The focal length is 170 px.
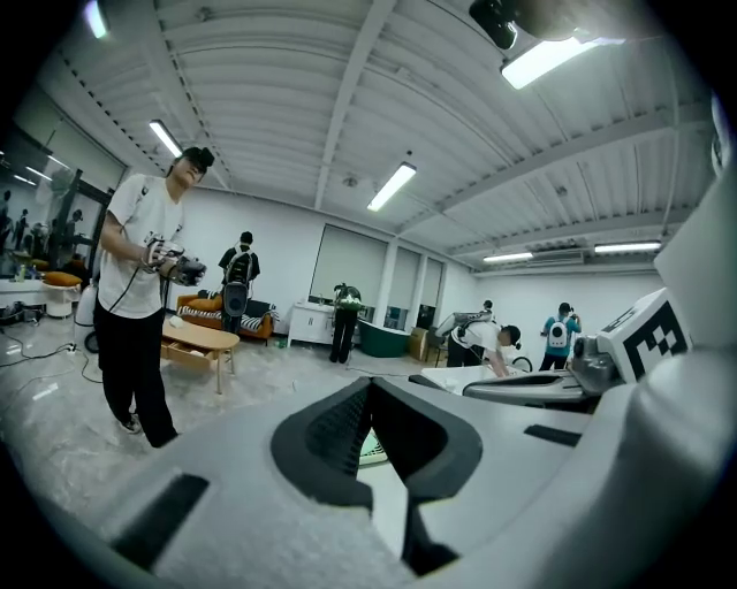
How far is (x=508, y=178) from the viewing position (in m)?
1.503

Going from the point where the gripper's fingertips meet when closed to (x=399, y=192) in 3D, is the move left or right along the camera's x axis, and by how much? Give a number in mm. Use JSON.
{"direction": "right", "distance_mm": 451}

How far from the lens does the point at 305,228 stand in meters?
3.473

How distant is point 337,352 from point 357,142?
301.7 centimetres

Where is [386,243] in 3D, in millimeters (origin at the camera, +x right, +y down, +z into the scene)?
(428, -1281, 4240)

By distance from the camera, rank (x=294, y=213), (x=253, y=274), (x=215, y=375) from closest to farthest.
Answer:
1. (x=215, y=375)
2. (x=253, y=274)
3. (x=294, y=213)

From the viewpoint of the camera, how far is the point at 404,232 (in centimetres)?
375.6

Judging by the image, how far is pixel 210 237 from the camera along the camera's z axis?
2687 mm

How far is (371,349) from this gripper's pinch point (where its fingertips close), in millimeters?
3399

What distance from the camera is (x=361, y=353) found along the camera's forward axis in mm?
3419

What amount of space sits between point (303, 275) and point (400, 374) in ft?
8.785

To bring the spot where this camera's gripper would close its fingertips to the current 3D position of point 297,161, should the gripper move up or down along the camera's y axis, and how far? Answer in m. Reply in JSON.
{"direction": "up", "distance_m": 2.062}

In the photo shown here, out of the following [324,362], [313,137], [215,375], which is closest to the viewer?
[215,375]

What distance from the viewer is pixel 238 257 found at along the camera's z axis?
2004 millimetres

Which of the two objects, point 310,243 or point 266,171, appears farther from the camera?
point 310,243

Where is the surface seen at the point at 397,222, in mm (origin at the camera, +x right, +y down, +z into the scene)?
(646, -1625, 3736)

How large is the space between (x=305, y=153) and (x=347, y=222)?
1911 millimetres

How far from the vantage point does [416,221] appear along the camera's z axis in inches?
131.50

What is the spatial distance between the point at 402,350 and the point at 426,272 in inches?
87.52

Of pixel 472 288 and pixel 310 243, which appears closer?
pixel 310 243

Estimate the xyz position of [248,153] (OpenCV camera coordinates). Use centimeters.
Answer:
(-185.5, -216.5, 190.2)

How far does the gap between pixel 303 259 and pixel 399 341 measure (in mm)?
2647

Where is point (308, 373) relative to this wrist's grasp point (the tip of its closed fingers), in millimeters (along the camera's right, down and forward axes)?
(-822, 1002, 2019)

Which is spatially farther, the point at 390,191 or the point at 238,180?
the point at 238,180

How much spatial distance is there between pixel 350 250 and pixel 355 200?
113.1cm

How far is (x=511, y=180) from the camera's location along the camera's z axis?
1.468 meters

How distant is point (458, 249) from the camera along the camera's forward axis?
4178mm
